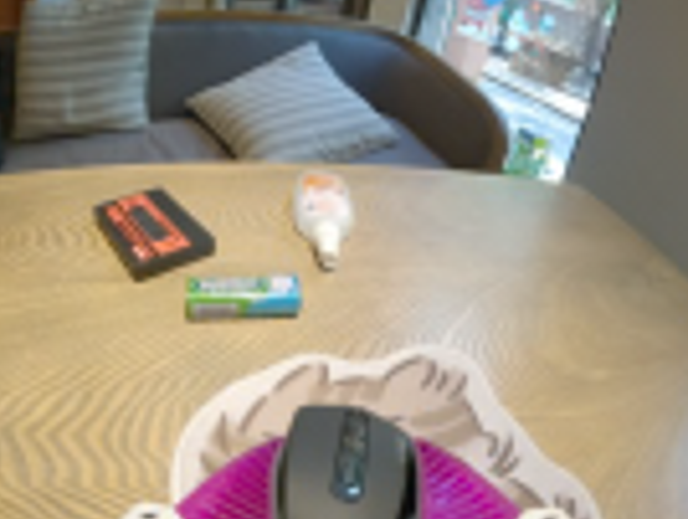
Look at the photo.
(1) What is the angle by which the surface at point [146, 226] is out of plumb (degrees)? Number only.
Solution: 89
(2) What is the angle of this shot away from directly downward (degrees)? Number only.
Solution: 56
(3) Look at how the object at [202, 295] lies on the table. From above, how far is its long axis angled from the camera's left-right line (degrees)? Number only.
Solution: 13
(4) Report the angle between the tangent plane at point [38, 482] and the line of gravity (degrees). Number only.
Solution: 90
